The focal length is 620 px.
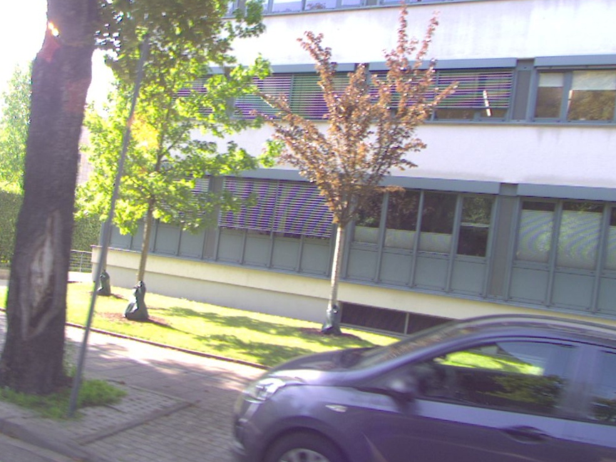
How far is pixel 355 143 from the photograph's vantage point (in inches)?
567

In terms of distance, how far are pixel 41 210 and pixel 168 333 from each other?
5696mm

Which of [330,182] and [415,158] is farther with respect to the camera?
[415,158]

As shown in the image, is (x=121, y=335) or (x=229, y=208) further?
(x=229, y=208)

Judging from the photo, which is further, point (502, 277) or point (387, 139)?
point (502, 277)

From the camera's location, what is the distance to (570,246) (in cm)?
1595

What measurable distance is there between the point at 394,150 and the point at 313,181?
6.24 ft

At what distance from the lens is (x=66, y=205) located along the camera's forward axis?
5.67 meters

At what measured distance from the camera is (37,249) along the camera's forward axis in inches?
219

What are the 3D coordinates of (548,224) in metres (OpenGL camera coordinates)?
(5.67, 0.12, -16.15)

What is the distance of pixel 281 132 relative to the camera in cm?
1506

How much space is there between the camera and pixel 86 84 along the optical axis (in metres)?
5.84

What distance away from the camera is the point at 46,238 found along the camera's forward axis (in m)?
5.55

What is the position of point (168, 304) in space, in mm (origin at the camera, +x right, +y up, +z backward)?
(-3882, -1972, -16799)

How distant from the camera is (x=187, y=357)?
9.52m

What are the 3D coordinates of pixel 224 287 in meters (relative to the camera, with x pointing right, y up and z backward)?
(-2.54, -1.62, -18.50)

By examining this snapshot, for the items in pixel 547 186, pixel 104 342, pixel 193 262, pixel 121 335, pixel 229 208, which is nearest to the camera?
pixel 104 342

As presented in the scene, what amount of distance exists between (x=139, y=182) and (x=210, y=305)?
7.46 metres

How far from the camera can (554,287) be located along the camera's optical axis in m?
15.9

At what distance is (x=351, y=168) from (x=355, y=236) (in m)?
3.67

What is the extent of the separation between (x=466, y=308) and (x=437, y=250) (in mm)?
1578

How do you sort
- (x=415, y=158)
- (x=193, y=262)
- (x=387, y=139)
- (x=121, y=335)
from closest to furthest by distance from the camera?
(x=121, y=335) < (x=387, y=139) < (x=415, y=158) < (x=193, y=262)

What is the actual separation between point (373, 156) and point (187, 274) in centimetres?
748
